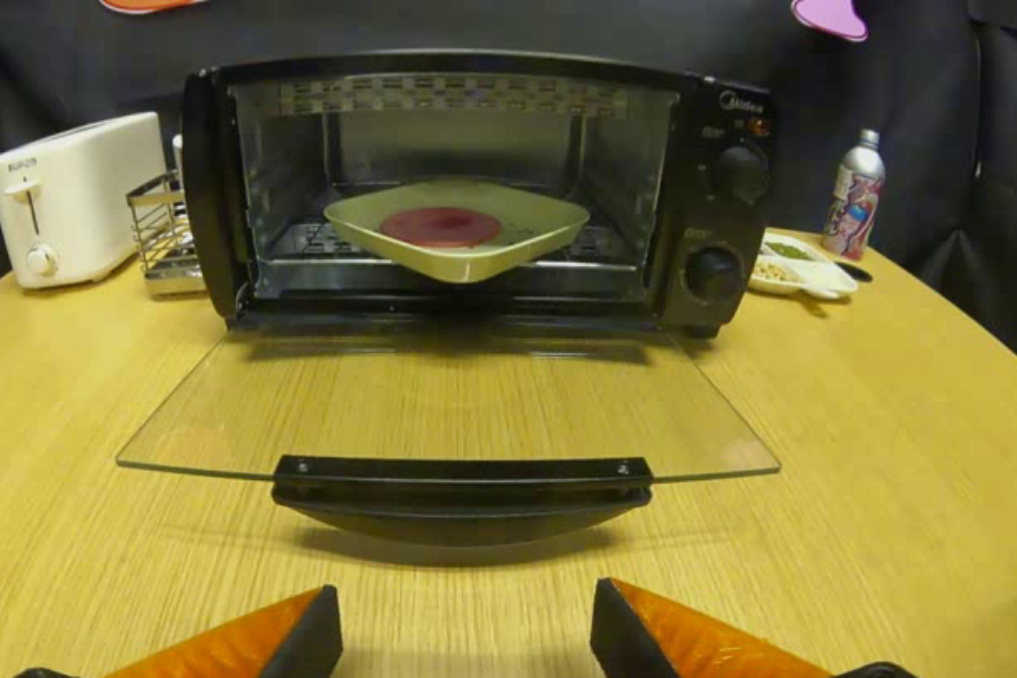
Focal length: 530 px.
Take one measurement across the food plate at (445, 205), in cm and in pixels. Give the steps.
Real size ≈ 15.7 cm
Opposite edges: (337, 231), (577, 231)
Size in the image = 577 - 337 = 240 px
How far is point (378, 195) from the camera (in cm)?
39.5
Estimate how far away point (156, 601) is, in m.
0.182
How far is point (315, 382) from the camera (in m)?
0.320
